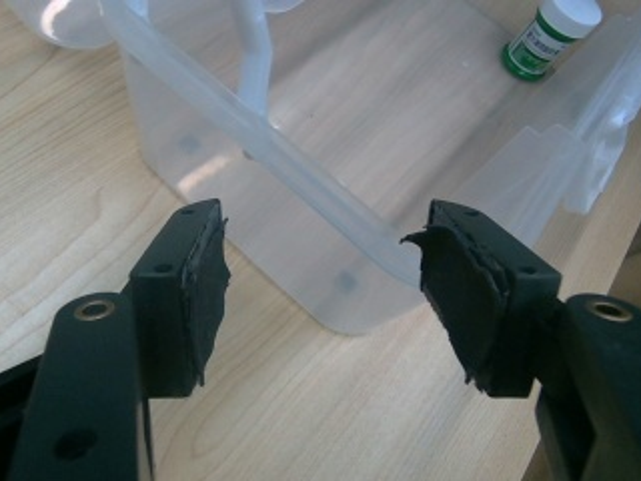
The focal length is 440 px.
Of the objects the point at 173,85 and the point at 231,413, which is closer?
the point at 173,85

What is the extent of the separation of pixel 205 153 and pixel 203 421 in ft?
0.393

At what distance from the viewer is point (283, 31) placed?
0.307 m

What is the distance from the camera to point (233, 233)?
22.2 cm

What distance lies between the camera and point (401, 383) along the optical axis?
0.225 metres

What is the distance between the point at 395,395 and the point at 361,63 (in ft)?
0.738

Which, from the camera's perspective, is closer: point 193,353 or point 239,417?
point 193,353

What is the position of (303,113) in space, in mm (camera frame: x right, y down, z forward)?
(-11, -82, 280)

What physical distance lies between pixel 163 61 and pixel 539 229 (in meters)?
0.144

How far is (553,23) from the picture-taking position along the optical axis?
31.0 cm

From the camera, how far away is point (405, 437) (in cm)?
21.4

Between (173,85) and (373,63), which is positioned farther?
(373,63)

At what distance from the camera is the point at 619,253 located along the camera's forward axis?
11.91 inches

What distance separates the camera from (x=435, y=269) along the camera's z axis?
0.105m

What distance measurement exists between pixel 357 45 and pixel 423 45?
5.6 centimetres

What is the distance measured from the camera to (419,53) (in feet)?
1.095

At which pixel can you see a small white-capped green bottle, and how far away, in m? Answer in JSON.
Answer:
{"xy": [553, 35], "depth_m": 0.316}

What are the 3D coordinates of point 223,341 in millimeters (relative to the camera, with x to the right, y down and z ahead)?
(-48, 49, 209)
